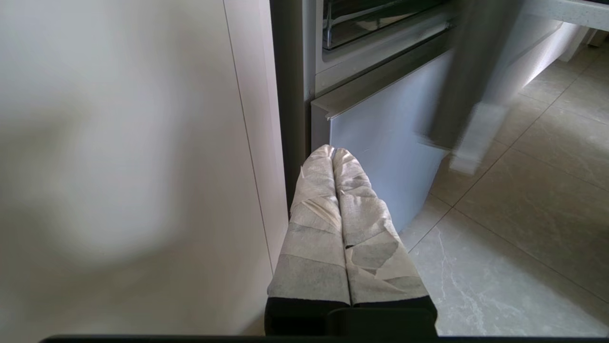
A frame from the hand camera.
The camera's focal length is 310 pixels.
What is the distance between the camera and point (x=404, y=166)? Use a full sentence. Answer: From the lens, point (x=404, y=166) is about 840mm away.
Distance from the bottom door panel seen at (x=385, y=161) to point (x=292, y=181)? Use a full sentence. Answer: The actual distance between point (x=292, y=181) and the bottom door panel seen at (x=385, y=161) is close to 239mm.
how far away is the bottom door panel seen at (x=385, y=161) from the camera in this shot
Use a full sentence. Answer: Seen from the camera, the bottom door panel seen at (x=385, y=161) lies at a depth of 727mm.
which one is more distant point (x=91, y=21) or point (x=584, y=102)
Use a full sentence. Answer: Comparing point (x=91, y=21) with point (x=584, y=102), the object at greater depth is point (x=584, y=102).
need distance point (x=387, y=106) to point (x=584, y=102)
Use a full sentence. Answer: The vector from point (x=387, y=106) to point (x=584, y=102) has a length of 2038mm.
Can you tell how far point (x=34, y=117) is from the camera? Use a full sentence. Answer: The z-distance from the camera to point (x=34, y=117) is 280mm.
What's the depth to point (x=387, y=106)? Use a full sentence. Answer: The distance between the lens and point (x=387, y=106) is 592mm.
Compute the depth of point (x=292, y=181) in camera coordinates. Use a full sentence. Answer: The camera is separated from point (x=292, y=181) by 630mm.
